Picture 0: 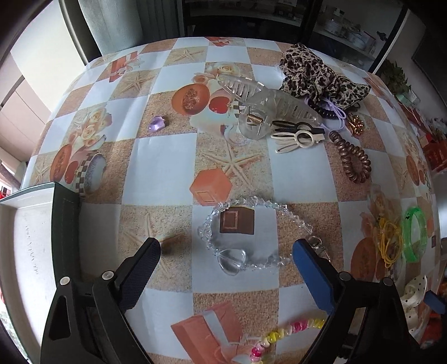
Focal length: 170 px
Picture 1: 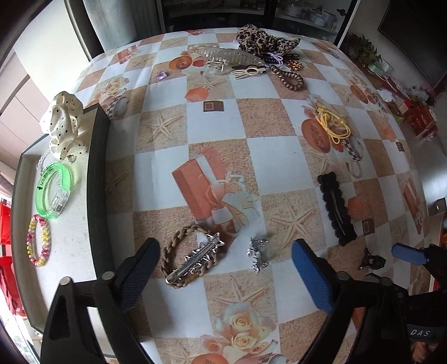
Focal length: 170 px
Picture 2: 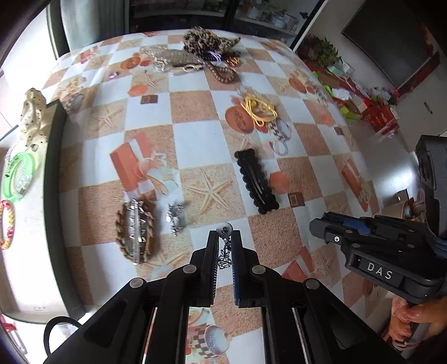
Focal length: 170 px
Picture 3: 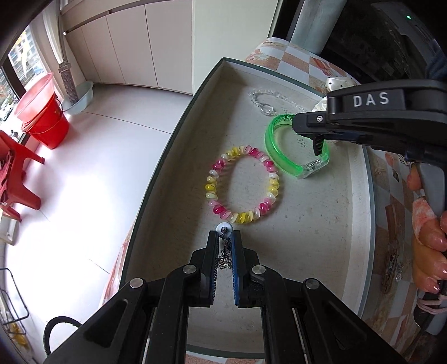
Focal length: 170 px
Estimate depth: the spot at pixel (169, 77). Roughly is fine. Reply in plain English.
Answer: I'd say 76 cm.
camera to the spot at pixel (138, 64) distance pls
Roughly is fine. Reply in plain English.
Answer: 69 cm from the camera.
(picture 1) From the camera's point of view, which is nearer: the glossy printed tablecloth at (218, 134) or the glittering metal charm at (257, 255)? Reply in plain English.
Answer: The glittering metal charm, I think.
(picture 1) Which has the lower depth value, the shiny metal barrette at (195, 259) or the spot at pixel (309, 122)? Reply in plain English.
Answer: That would be the shiny metal barrette at (195, 259).
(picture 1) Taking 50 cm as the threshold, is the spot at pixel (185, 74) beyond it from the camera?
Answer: No
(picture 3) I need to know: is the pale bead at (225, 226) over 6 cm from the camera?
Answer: Yes
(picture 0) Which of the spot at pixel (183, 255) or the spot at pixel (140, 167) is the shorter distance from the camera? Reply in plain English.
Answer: The spot at pixel (183, 255) is nearer.
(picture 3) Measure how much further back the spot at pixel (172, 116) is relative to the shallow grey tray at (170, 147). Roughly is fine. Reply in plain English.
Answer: It's 73 cm farther away.
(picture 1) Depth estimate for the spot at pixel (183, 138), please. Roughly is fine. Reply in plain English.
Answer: About 18 cm from the camera.
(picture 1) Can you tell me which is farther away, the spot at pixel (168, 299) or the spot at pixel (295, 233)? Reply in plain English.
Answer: The spot at pixel (295, 233), I'd say.
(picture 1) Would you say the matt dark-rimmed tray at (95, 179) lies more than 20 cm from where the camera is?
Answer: No
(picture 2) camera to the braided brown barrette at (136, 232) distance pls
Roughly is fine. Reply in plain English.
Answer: The camera is 15 cm from the braided brown barrette at (136, 232).
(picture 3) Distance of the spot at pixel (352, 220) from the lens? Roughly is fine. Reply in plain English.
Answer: Depth: 16 cm.
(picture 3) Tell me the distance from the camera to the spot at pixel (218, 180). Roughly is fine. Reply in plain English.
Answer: Somewhere near 15 cm.
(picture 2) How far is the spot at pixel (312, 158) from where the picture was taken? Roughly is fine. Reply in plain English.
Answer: Somewhere near 25 cm.
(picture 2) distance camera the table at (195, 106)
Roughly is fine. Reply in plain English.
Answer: Estimated at 22 cm.
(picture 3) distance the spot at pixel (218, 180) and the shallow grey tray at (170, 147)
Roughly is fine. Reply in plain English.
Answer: Somewhere around 5 cm.
